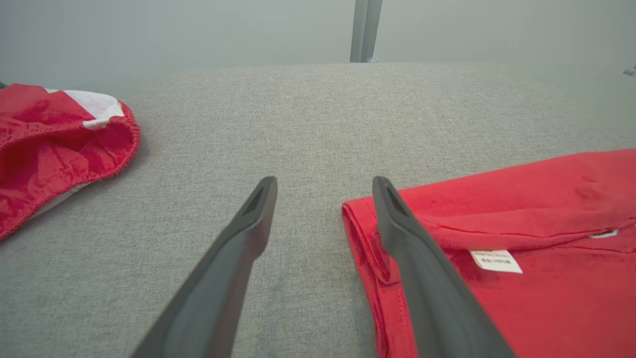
Q1. which one is more distant the surface at (176, 278) or the surface at (158, 126)
A1. Comparing the surface at (176, 278) with the surface at (158, 126), the object at greater depth is the surface at (158, 126).

Q2. Camera-to-surface at (83, 280) range in inches?
A2. The estimated depth of the surface at (83, 280) from the camera is 6.1 inches.

Q3. how far is the surface at (83, 280) from the surface at (531, 13) in real life
Measure in inches.
A3. The surface at (531, 13) and the surface at (83, 280) sit about 39.6 inches from each other.

Q4. Depth estimate for the surface at (531, 13), please. Measure in inches.
A4. The depth of the surface at (531, 13) is 24.3 inches.

Q5. between the surface at (92, 259) and the surface at (494, 83) which is further from camera
A5. In this photo, of the surface at (92, 259) and the surface at (494, 83), the more distant one is the surface at (494, 83).

